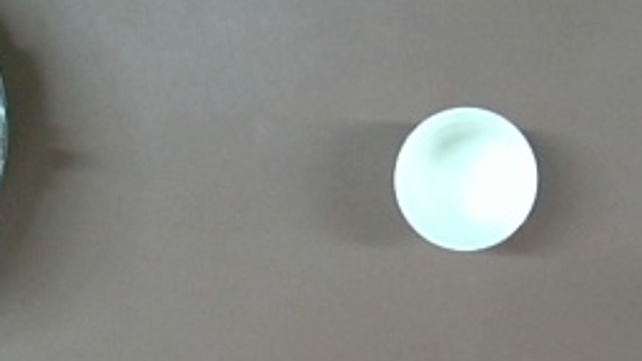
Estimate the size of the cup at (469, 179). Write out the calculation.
True size ≈ 7.7 cm
Edge pixels: (394, 179), (537, 179)
Apparent size = 537 − 394 = 143 px
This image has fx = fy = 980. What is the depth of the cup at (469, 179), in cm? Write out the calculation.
Distance from the camera = focal length × true size / apparent size = 980 × 7.7 / 143 = 52.8 cm
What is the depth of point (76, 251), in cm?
62.3
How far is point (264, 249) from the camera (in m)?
0.62
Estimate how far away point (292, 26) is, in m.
0.60
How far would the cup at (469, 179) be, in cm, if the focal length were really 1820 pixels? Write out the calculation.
Distance from the camera = focal length × true size / apparent size = 1820 × 7.7 / 143 = 98.0 cm
